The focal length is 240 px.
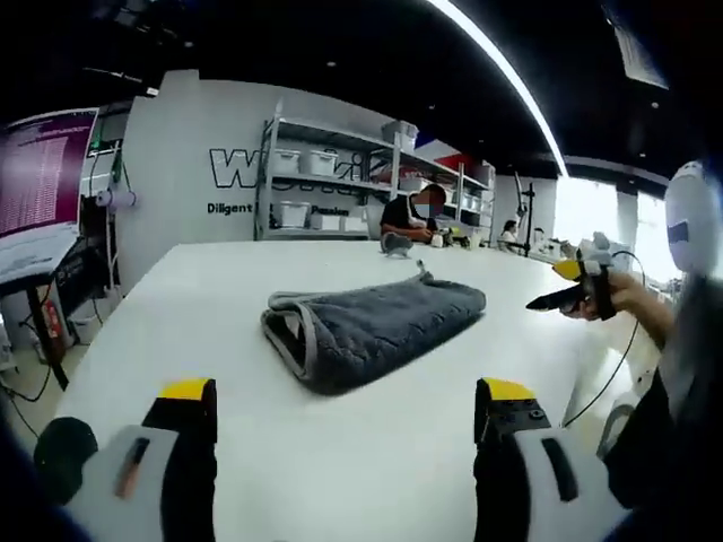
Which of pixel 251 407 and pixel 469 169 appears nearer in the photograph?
pixel 251 407

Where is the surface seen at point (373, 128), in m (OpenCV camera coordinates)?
(0.268, -2.125, 3.019)

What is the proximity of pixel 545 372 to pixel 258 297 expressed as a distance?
45.8cm

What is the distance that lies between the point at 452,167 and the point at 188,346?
515.4 cm

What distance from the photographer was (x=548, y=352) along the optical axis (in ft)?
0.830

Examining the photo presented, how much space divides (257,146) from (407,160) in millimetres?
2060

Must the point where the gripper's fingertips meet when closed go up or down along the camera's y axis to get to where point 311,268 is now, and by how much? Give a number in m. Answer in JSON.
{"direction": "up", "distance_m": 0.065}

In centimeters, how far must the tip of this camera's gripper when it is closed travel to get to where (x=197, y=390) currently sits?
8.2

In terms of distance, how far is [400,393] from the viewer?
198mm

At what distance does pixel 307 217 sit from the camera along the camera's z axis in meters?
2.838

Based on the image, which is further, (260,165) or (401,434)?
(260,165)

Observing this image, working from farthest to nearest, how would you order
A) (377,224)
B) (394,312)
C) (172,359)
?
(377,224)
(394,312)
(172,359)

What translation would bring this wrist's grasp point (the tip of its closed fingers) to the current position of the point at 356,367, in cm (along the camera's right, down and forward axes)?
(0.4, 3.3, 7.7)

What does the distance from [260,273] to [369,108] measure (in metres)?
3.431

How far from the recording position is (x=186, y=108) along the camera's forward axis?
1.606 meters

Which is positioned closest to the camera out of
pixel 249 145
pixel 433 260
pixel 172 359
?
pixel 172 359

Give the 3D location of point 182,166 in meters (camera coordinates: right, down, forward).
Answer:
(-1.812, -1.123, 1.827)

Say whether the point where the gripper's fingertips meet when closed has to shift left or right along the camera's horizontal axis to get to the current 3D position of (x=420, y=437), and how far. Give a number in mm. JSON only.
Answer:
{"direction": "right", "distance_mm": 53}

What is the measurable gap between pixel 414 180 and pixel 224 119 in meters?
2.577

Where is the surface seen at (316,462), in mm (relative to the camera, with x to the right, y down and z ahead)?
(-25, 125, 119)

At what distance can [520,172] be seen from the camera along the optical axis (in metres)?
4.738

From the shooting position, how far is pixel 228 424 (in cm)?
13.6

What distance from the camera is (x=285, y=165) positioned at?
2.042 m

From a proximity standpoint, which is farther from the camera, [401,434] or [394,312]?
[394,312]

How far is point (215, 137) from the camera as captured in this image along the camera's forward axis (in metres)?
1.956

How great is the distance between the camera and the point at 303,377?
0.199 m

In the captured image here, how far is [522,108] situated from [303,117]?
10.251 ft
